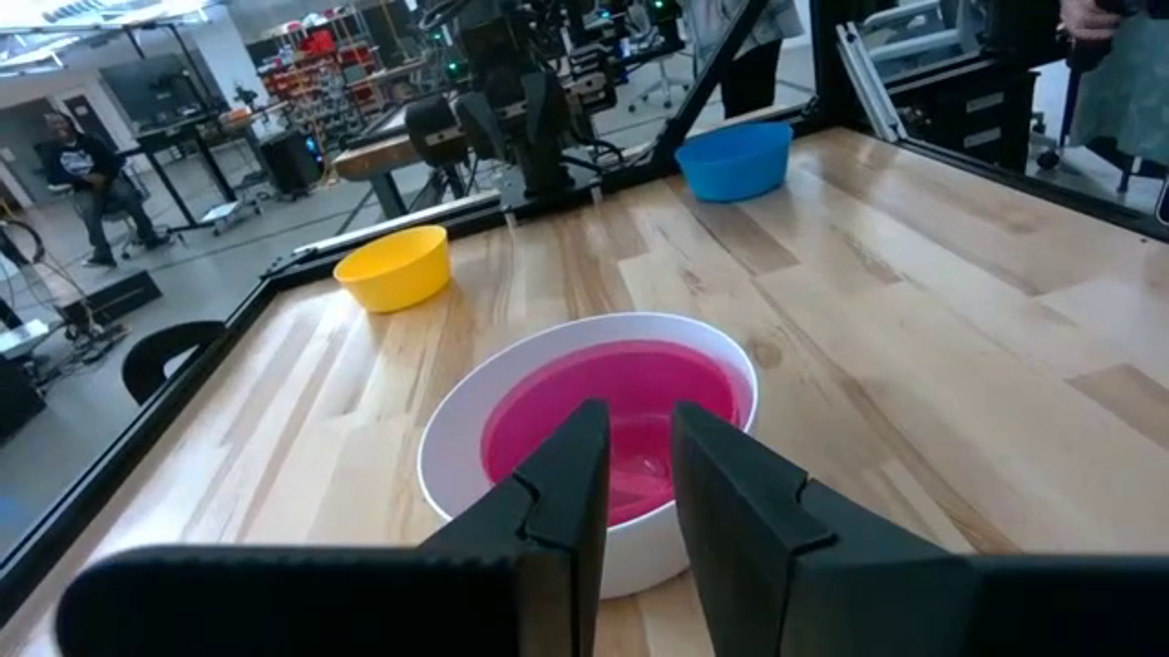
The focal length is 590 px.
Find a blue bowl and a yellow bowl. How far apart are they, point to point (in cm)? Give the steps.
Blue bowl: at (737, 166), depth ≈ 56.6 cm
Yellow bowl: at (395, 271), depth ≈ 54.8 cm
Offset across the image ≈ 33.7 cm
Depth offset = 56.6 - 54.8 = 1.8 cm
Straight-line distance = √(offset across the image² + depth offset²) = √(33.7² + 1.8²) = 33.7 cm
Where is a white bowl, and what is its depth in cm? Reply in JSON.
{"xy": [647, 559], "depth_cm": 22.5}
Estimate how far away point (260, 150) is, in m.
3.469
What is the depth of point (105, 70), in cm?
326.3
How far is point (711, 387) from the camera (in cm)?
28.2
